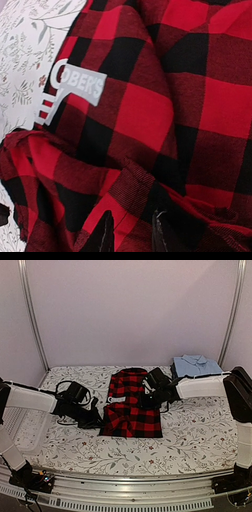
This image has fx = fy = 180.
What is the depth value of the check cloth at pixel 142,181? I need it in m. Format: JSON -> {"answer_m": 0.105}
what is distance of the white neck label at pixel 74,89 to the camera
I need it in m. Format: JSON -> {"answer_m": 0.174}
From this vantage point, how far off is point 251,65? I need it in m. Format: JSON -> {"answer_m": 0.104}
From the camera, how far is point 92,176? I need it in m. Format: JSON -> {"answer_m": 0.122}
